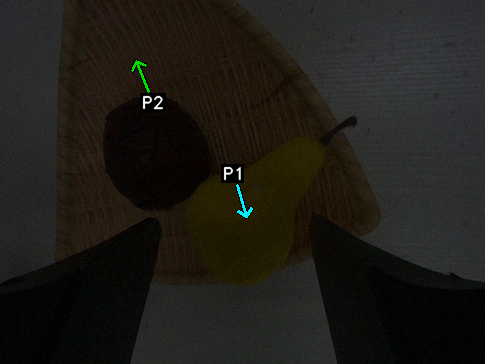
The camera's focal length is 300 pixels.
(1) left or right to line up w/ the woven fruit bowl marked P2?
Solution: Left.
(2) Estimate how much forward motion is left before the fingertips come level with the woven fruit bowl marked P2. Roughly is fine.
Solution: Around 4 inches.
